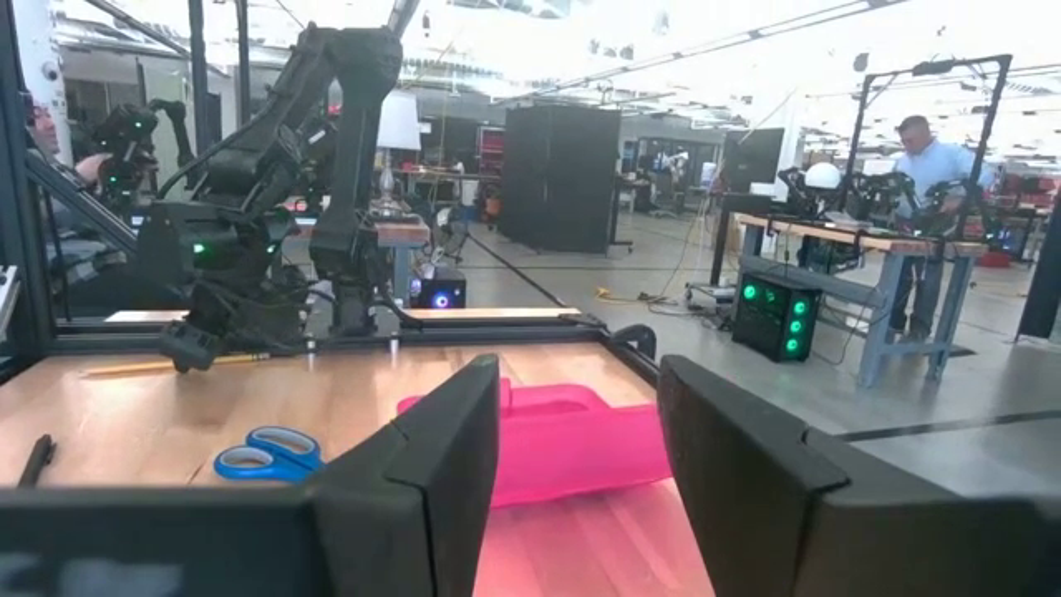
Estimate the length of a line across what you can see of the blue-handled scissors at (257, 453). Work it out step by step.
Actual span ≈ 7.9 cm
Endpoints: (223, 452), (321, 455)
Span in pixels = √((321 - 223)² + (455 - 452)²) = 98 px
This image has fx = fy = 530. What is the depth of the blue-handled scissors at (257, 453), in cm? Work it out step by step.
Depth = focal length × actual span / span in pixels = 530 × 7.9 / 98 = 42.7 cm
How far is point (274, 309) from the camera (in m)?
0.611
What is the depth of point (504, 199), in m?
5.357
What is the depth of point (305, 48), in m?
0.621
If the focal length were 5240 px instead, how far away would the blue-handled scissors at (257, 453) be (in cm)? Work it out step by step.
Depth = focal length × actual span / span in pixels = 5240 × 7.9 / 98 = 422.4 cm
